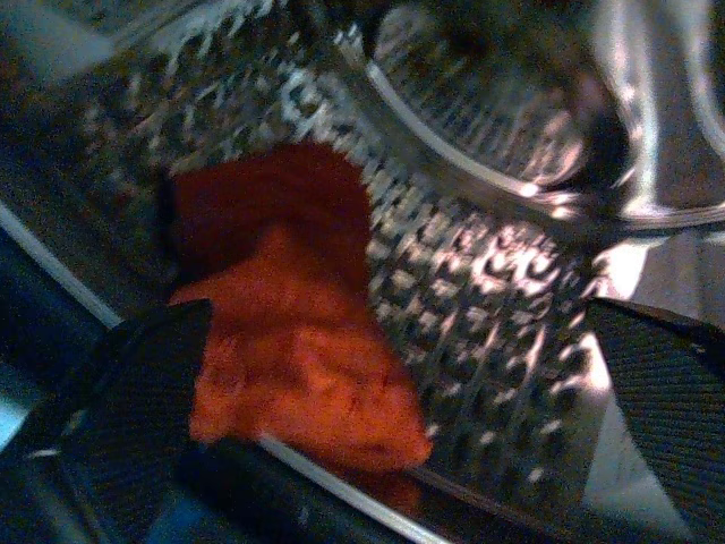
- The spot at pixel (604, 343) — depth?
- Looks like 10 centimetres.
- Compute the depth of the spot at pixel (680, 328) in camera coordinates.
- The camera is 8 centimetres from the spot at pixel (680, 328).
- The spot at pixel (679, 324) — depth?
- I'd estimate 8 centimetres.
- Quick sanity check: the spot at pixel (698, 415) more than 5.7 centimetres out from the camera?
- Yes
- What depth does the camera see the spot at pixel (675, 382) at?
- 8 centimetres from the camera.
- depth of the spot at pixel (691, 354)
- The depth is 8 centimetres.
